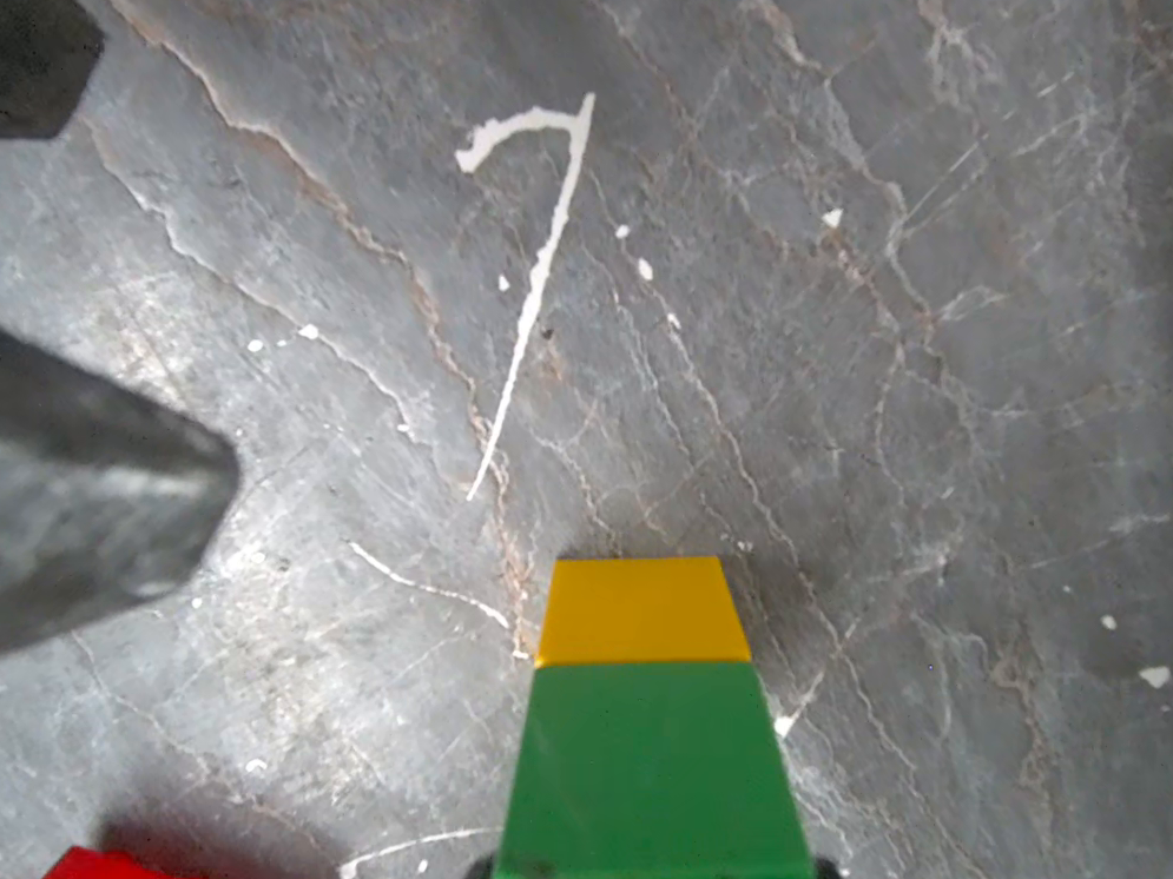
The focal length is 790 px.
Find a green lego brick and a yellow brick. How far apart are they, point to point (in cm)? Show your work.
Green lego brick: pixel (650, 859), depth ≈ 7.9 cm
Yellow brick: pixel (626, 613), depth ≈ 12.9 cm
Gap in the image plane ≈ 1.4 cm
Depth gap = 12.9 - 7.9 = 5.0 cm
Total distance = √(gap in the image plane² + depth gap²) = √(1.4² + 5.0²) = 5.2 cm
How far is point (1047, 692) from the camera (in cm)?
16.1
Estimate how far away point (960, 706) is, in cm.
16.1
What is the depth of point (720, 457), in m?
0.14
